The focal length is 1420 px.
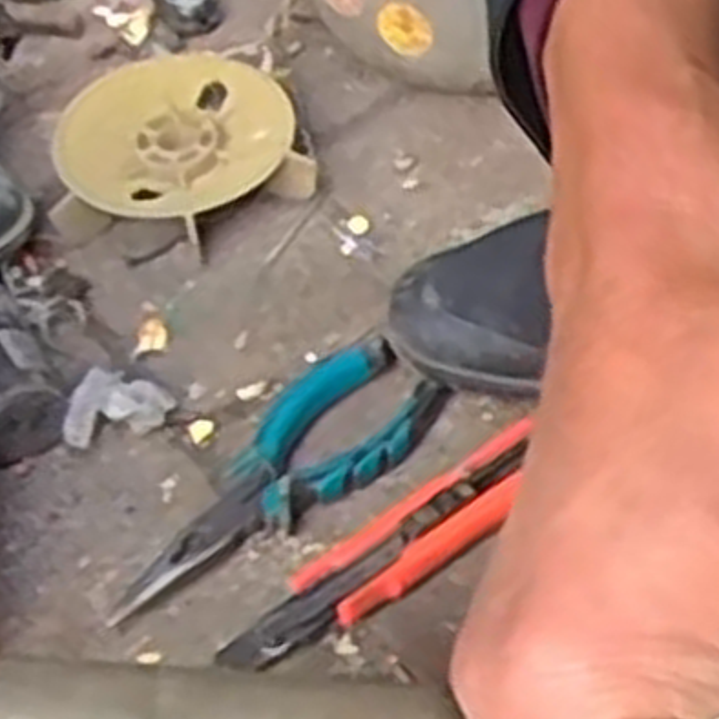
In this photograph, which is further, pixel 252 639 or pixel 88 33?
pixel 88 33

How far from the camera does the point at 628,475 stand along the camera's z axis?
215 millimetres

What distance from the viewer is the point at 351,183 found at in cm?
71.2

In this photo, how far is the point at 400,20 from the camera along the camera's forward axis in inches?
27.60

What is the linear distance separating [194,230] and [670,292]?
1.493 ft

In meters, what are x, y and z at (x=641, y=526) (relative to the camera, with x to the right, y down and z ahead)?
(0.043, 0.025, 0.211)

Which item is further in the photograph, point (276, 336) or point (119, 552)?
point (276, 336)

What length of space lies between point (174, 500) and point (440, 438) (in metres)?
0.11

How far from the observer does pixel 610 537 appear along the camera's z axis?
0.21 metres

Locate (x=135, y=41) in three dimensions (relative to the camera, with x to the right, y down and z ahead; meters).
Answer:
(-0.122, -0.175, 0.797)

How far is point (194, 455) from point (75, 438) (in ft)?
0.16

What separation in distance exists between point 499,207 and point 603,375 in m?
0.47

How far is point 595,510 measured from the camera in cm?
21.5

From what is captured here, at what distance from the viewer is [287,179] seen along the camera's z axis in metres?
0.69

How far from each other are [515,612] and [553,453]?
0.092 ft

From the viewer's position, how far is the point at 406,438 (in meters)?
0.59

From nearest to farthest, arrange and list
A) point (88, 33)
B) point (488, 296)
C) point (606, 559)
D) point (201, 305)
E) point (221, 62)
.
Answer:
point (606, 559) < point (488, 296) < point (201, 305) < point (221, 62) < point (88, 33)

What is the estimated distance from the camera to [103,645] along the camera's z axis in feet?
1.82

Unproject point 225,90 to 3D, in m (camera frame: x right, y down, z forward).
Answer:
(-0.067, -0.135, 0.724)

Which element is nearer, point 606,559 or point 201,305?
point 606,559

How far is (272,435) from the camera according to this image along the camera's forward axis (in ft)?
1.92

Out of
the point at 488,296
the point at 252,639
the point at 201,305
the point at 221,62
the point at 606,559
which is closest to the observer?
the point at 606,559

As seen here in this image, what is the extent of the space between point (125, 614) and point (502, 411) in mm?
177
